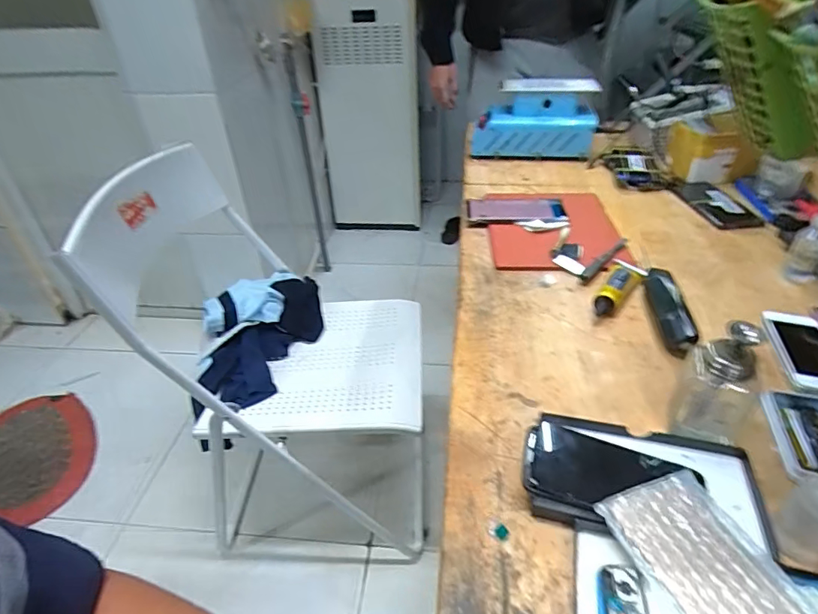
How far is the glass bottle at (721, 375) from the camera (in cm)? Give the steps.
Opposite edges: (734, 320), (704, 440)
Real size ≈ 10.7 cm
Size in pixels = √((734 - 704)² + (440 - 320)²) = 124 px
Focal length ≈ 490 px
Depth = focal length · real size / size in pixels = 490 · 10.7 / 124 = 42.3 cm
